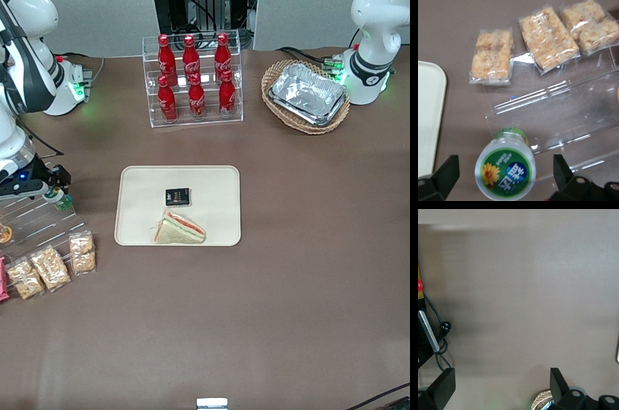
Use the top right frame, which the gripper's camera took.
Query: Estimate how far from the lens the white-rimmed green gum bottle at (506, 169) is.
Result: 14 centimeters
